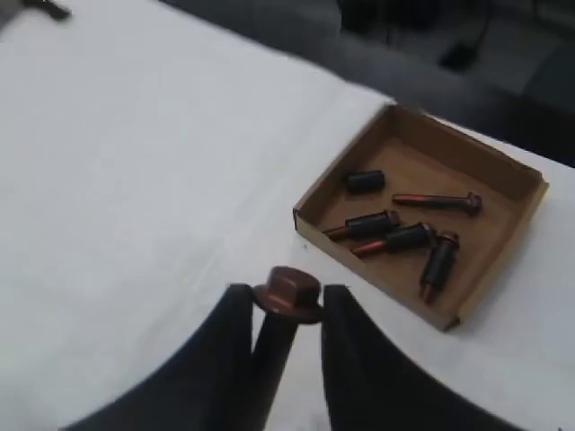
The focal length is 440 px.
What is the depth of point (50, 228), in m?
0.41
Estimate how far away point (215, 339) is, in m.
0.09
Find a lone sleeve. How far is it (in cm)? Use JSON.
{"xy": [366, 180], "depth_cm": 40.4}
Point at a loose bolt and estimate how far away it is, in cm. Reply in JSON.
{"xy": [439, 202], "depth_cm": 39.4}
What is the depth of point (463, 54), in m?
1.54
